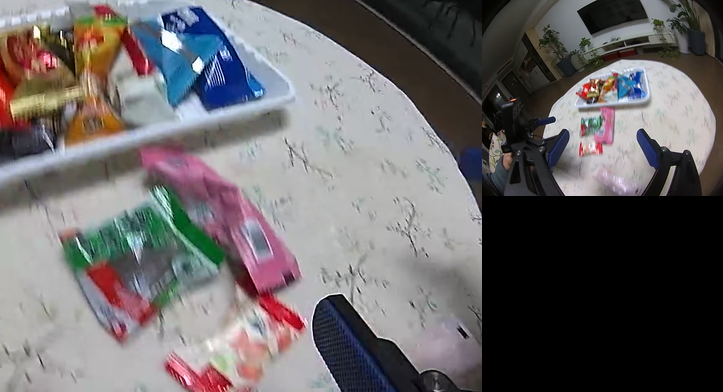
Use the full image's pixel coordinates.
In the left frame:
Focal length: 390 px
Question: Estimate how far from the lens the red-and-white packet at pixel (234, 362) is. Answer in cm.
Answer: 21.3 cm

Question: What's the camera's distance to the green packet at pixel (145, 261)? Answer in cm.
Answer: 22.3 cm

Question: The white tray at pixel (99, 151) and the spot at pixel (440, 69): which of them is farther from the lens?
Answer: the spot at pixel (440, 69)

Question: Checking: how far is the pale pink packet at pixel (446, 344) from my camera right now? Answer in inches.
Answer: 10.3 in

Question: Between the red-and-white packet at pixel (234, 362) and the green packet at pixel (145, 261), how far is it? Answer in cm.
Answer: 8.0 cm

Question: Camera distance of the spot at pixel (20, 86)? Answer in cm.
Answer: 23.6 cm

